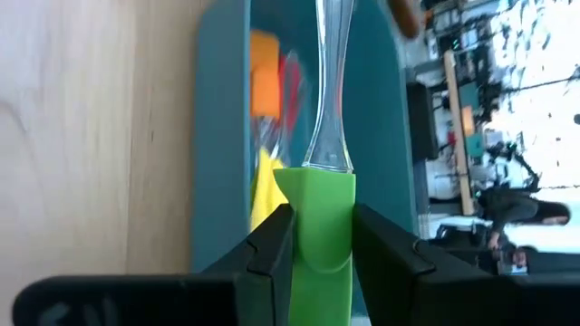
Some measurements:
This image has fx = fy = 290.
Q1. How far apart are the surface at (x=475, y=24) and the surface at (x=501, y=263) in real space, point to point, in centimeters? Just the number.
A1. 277

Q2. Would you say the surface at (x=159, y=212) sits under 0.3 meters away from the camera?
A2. yes

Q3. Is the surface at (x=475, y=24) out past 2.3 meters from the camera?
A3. yes

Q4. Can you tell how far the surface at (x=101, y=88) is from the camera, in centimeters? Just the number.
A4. 12

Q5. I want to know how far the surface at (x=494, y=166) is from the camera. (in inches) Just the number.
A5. 90

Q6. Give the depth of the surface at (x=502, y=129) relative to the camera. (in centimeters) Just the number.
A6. 248

